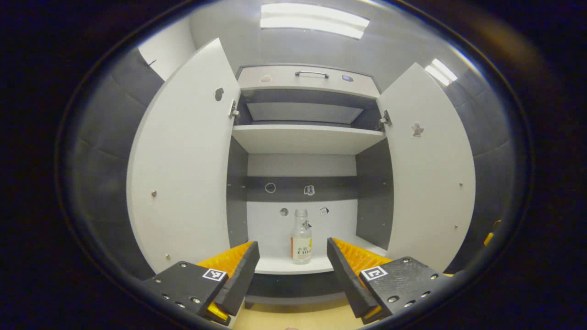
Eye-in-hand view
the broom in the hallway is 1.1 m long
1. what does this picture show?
a wide-angle view from behind a black and orange gripper, looking into an open white and grey cabinet with a bottle on its lower shelf.
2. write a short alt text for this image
fisheye view of a two-finger gripper facing an open cabinet with a clear bottle inside.
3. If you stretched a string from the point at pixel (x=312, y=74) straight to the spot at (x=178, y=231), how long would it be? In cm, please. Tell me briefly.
Close to 62 cm.
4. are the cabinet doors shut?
no, they're open
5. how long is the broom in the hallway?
1.1 m
